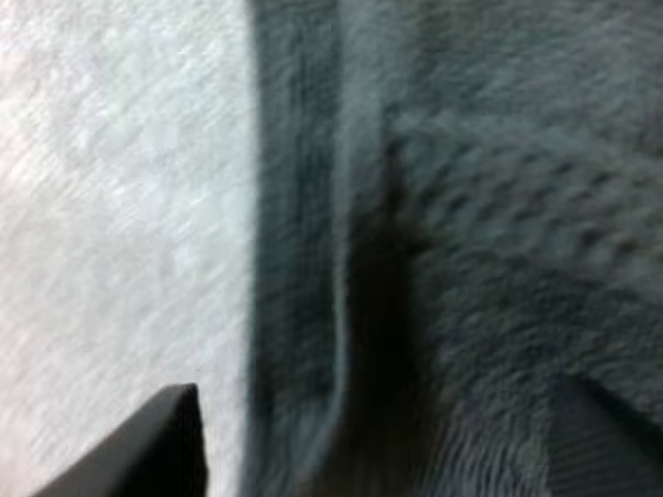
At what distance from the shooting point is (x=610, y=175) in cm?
12.3

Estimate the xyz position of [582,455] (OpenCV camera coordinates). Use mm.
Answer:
(37, 31, 106)

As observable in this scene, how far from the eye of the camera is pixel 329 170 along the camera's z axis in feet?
0.501

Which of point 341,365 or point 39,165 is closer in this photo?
point 341,365

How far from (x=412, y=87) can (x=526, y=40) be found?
0.023 m

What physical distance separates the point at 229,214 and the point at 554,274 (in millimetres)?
77

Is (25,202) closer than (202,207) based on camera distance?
No

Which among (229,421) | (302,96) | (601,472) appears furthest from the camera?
(229,421)

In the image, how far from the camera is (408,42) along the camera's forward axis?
0.136 metres

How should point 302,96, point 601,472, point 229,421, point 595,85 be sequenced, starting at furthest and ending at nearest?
point 229,421, point 302,96, point 595,85, point 601,472

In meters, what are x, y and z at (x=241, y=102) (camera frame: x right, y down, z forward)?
(-0.020, -0.032, 0.161)

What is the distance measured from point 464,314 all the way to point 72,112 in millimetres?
116

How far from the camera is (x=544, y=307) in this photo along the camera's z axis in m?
0.135

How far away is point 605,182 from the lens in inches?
4.86

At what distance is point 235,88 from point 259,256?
0.127ft

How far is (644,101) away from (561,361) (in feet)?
0.162

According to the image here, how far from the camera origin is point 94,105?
18.5 centimetres

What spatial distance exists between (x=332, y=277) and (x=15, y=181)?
10.8cm

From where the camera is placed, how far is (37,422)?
9.50 inches

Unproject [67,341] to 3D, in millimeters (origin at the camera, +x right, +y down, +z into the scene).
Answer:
(-80, 28, 219)

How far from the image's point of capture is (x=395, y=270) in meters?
0.150

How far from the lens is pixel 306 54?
149mm
